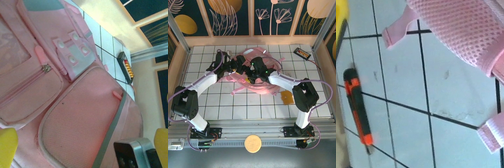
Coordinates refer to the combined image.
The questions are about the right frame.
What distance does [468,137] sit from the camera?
10.89 inches

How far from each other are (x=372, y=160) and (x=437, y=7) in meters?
0.390

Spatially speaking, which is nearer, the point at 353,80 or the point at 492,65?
the point at 492,65

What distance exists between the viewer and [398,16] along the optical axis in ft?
1.057

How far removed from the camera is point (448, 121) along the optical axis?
0.294 metres

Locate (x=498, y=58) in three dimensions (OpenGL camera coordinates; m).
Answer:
(0.045, 0.015, -0.153)

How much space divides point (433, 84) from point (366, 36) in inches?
6.49

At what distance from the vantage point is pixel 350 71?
1.507ft

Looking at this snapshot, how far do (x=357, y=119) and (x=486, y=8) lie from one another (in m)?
0.367

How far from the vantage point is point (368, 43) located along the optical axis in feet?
1.311

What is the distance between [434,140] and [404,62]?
0.105 meters

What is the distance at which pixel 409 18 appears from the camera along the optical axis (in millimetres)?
304

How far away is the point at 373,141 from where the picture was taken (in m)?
0.471

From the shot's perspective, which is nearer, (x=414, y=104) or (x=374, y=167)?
(x=414, y=104)

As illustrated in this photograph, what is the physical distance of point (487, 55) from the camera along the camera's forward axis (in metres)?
0.156

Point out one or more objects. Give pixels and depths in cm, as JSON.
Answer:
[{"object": "orange-black utility knife", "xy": [357, 105], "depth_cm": 46.1}]

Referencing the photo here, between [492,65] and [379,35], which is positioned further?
[379,35]

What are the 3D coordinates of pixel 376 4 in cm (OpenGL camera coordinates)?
(-6.3, 11.3, -35.7)
